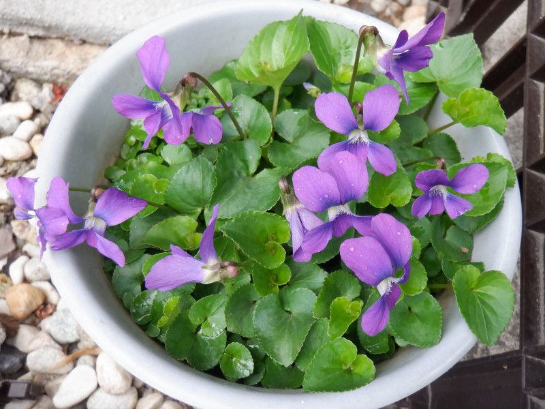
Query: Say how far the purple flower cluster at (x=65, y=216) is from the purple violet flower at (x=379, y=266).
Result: 83 mm
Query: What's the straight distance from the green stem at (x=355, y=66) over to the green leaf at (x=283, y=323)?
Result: 76 mm
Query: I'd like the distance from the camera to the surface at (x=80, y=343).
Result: 300 mm
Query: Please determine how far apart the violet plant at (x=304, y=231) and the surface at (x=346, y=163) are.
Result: 27 mm
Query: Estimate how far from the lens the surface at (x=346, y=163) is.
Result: 190 mm
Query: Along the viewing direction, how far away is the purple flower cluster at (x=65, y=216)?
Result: 199 mm
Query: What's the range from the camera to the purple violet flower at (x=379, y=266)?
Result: 185 mm
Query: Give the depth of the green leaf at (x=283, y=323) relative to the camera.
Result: 218 mm
